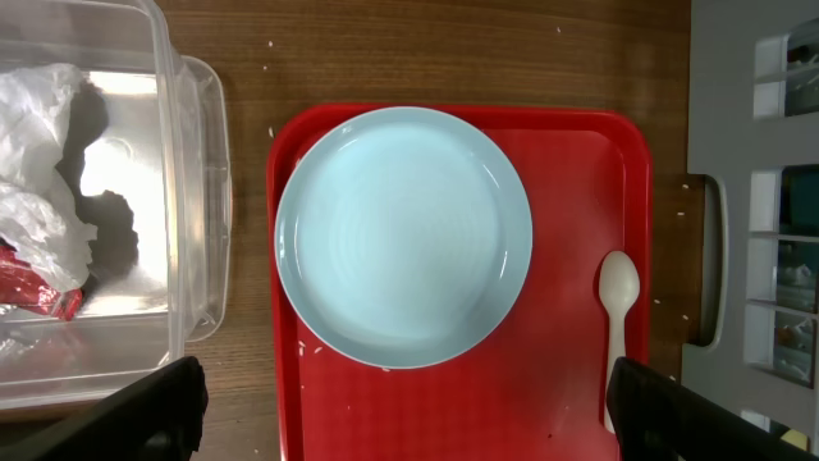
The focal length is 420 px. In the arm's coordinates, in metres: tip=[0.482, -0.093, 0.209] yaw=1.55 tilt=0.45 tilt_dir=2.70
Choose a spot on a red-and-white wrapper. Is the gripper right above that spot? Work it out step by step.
Red-and-white wrapper: at (31, 288)
Spot straight below the gripper: (351, 264)
Error right in the picture ≈ -0.194 m
Error up in the picture ≈ -0.010 m
Picture right, in the arm's axes = (cos(yaw), sin(yaw)) = (cos(1.55), sin(1.55)) = (0.021, 1.000)
Picture up, in the arm's axes = (-sin(yaw), cos(yaw)) = (-1.000, 0.021)
Move = error right * picture right + error up * picture up = -0.194 * (0.021, 1.000) + (-0.010) * (-1.000, 0.021) = (0.006, -0.194) m
Goal = tip + move = (0.482, -0.093) + (0.006, -0.194) = (0.488, -0.287) m
Length of the move = sqrt(0.006^2 + (-0.194)^2) = 0.194 m
Lined up (within 0.02 m)? 0.194 >= 0.02, so no
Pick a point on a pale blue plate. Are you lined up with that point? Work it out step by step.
Pale blue plate: at (403, 237)
Spot straight below the gripper: (351, 264)
Error right in the picture ≈ 0.039 m
Error up in the picture ≈ 0.020 m
Picture right, in the arm's axes = (cos(yaw), sin(yaw)) = (cos(1.55), sin(1.55)) = (0.021, 1.000)
Picture up, in the arm's axes = (-sin(yaw), cos(yaw)) = (-1.000, 0.021)
Move = error right * picture right + error up * picture up = 0.039 * (0.021, 1.000) + 0.020 * (-1.000, 0.021) = (-0.019, 0.039) m
Goal = tip + move = (0.482, -0.093) + (-0.019, 0.039) = (0.463, -0.054) m
Length of the move = sqrt((-0.019)^2 + 0.039^2) = 0.043 m
Lined up (within 0.02 m)? 0.043 >= 0.02, so no
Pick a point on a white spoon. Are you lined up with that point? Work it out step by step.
White spoon: at (618, 319)
Spot straight below the gripper: (351, 264)
Error right in the picture ≈ 0.224 m
Error up in the picture ≈ -0.049 m
Picture right, in the arm's axes = (cos(yaw), sin(yaw)) = (cos(1.55), sin(1.55)) = (0.021, 1.000)
Picture up, in the arm's axes = (-sin(yaw), cos(yaw)) = (-1.000, 0.021)
Move = error right * picture right + error up * picture up = 0.224 * (0.021, 1.000) + (-0.049) * (-1.000, 0.021) = (0.054, 0.223) m
Goal = tip + move = (0.482, -0.093) + (0.054, 0.223) = (0.536, 0.130) m
Length of the move = sqrt(0.054^2 + 0.223^2) = 0.229 m
Lined up (within 0.02 m)? 0.229 >= 0.02, so no
